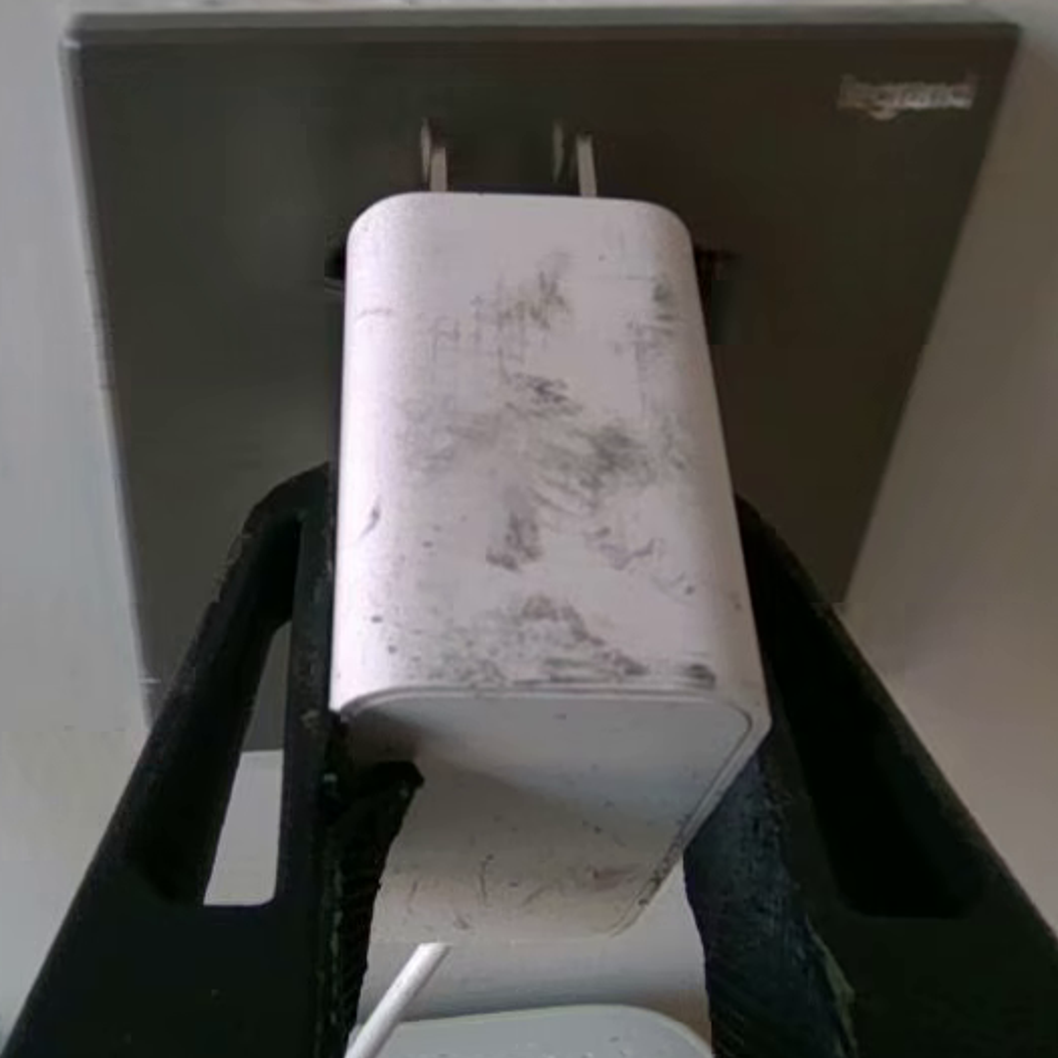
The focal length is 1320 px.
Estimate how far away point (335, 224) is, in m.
0.127
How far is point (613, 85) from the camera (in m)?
0.121
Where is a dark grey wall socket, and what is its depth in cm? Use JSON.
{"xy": [230, 234], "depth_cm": 12.6}
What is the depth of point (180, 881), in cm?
8.4
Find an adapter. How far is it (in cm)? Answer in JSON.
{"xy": [535, 476], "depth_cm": 9.9}
